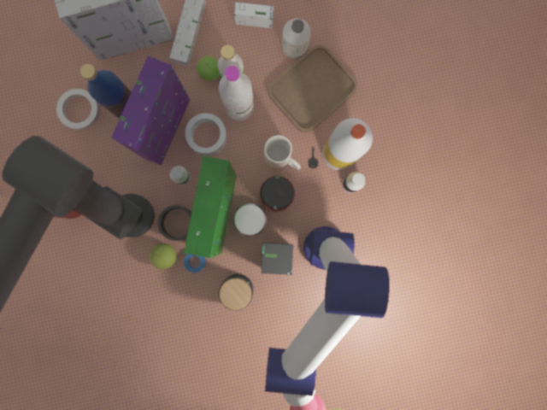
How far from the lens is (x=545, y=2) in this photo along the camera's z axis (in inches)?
57.67

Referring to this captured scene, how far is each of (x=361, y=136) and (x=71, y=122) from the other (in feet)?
2.509

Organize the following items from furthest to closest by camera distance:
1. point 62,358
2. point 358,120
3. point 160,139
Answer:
point 62,358
point 160,139
point 358,120

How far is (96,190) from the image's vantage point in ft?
3.119

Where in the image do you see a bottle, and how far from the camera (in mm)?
(236, 94), 1219 mm

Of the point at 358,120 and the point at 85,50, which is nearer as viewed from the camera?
the point at 358,120

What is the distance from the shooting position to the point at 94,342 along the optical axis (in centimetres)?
139.6

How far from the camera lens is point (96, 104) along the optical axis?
4.617 feet

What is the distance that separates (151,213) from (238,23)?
1.816ft

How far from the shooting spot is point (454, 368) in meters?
1.405

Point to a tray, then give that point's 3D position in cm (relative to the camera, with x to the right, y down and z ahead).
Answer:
(312, 88), at (10.4, -31.1, 143.9)

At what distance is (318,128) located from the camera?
1.436 meters

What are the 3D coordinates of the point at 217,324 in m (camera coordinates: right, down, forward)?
(-0.145, 0.310, 1.403)

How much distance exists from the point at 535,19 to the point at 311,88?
63.8 centimetres

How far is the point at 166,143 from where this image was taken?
4.515 ft

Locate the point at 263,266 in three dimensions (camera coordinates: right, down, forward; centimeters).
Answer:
(-2.2, 13.9, 120.8)

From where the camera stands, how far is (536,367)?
4.621ft

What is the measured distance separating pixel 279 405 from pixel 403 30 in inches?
41.16

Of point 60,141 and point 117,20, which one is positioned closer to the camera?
point 117,20
